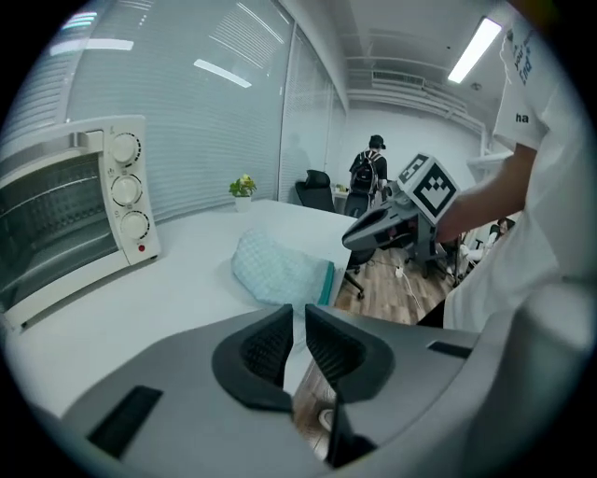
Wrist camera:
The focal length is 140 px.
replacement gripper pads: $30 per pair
Give me the direct distance from the spot at (278, 268) to the surface at (407, 209).

8.7 in

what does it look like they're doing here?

it looks like someone is using hand-held grippers to handle a light blue cloth on a white table.

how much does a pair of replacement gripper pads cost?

a pair costs $30.

How far back from the lens is the spot at (278, 268)?

9.2 in

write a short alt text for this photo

fisheye view from a gripper over a white table in an office, with a person holding another gripper on the right.

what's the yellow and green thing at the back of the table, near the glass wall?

a small potted plant with yellow flowers

